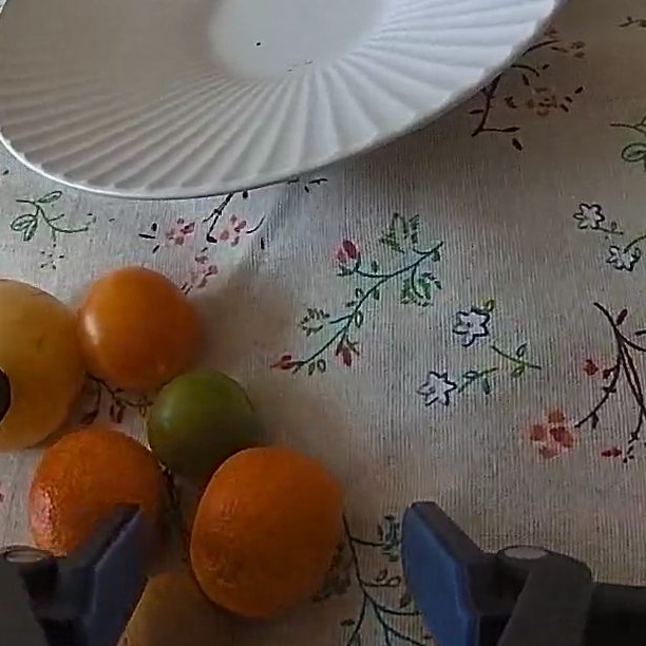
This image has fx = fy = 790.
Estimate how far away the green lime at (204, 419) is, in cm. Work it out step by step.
Real size ≈ 2.7 cm
Edges: (156, 456), (245, 390)
Apparent size = √((245 − 156)² + (456 − 390)²) = 111 px
Depth = focal length × real size / apparent size = 790 × 2.7 / 111 = 19.2 cm
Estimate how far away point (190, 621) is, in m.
0.169
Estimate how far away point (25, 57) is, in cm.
25.8
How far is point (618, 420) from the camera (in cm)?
16.9
